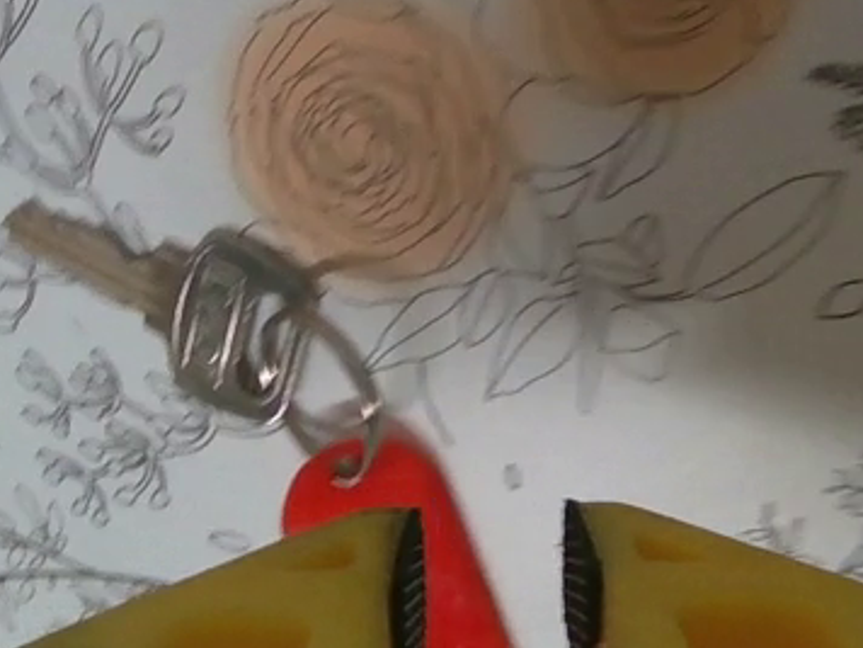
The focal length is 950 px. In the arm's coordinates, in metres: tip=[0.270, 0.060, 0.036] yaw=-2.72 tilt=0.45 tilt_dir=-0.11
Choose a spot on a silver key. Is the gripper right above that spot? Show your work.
Silver key: pixel (76, 246)
Going straight down, the gripper lands at: (572, 431)
Error right in the picture ≈ -0.076 m
Error up in the picture ≈ 0.018 m
Picture right, in the arm's axes = (cos(yaw), sin(yaw)) = (cos(-2.72), sin(-2.72)) = (-0.912, -0.409)
Picture up, in the arm's axes = (-sin(yaw), cos(yaw)) = (0.409, -0.912)
Move = error right * picture right + error up * picture up = -0.076 * (-0.912, -0.409) + 0.018 * (0.409, -0.912) = (0.077, 0.015) m
Target = tip + move = (0.270, 0.060) + (0.077, 0.015) = (0.347, 0.075) m
Distance to move = sqrt(0.077^2 + 0.015^2) = 0.078 m
Lined up (within 0.02 m)? 0.078 >= 0.02, so no
